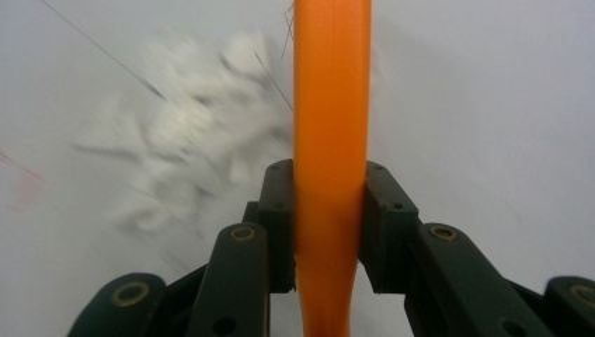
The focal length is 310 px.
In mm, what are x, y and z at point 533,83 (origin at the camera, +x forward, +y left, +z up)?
(186, -146, 52)

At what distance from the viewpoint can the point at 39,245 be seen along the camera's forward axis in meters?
0.17

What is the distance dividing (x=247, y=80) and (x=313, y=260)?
0.445 feet

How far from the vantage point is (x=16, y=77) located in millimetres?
208

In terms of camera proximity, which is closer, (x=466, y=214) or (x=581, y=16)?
(x=466, y=214)

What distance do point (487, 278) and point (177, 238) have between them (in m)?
0.15

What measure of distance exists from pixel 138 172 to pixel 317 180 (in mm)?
139

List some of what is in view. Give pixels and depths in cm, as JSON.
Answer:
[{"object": "brush handle", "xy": [331, 141], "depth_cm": 8.7}]

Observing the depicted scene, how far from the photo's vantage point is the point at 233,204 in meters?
0.17

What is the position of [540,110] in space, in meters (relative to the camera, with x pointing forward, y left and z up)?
(0.181, -0.146, 0.035)

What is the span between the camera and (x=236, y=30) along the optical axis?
0.671 feet

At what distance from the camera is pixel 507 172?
17.2 cm

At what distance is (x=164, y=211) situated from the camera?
0.577 ft

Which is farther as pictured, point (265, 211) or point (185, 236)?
point (185, 236)

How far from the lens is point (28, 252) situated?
6.76 inches

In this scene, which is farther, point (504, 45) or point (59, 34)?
point (59, 34)

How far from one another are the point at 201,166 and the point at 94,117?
81 millimetres

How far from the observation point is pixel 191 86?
0.20 meters
